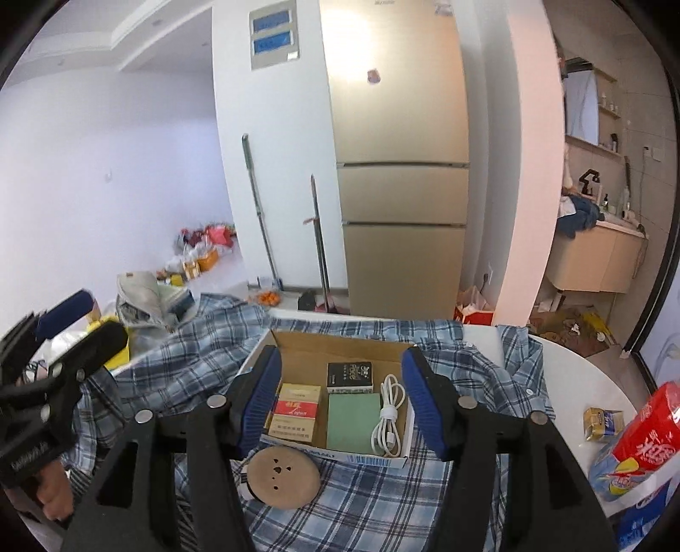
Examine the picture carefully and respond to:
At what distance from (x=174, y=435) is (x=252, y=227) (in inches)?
73.22

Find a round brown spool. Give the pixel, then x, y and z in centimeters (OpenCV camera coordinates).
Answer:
[284, 478], at (-6.0, 21.2, 22.2)

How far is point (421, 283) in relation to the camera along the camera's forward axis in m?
1.130

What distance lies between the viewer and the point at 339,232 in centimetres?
165.2

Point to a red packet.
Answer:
(650, 429)

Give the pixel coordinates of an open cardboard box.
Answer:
(340,336)

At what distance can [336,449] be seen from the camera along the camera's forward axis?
0.271 metres

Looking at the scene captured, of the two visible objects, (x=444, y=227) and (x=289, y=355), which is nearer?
(x=289, y=355)

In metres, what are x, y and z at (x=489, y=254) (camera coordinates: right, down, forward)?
(0.856, -0.163, 1.305)

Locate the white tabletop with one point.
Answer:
(565, 373)

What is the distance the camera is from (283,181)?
5.087ft

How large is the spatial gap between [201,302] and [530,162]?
1270 mm

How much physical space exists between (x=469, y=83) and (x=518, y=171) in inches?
25.80

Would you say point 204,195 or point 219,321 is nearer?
point 219,321

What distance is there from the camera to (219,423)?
71 millimetres

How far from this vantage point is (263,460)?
0.235 metres

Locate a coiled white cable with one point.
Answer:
[389, 415]

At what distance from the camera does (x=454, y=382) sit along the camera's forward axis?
0.336 m

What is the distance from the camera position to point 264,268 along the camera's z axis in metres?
1.939

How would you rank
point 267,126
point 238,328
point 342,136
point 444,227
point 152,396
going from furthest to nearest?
point 267,126 > point 444,227 > point 342,136 > point 238,328 > point 152,396

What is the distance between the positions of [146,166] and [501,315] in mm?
3310

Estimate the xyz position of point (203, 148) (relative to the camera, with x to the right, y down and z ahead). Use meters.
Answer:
(-1.712, -1.710, 2.670)

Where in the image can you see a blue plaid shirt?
[361,510]
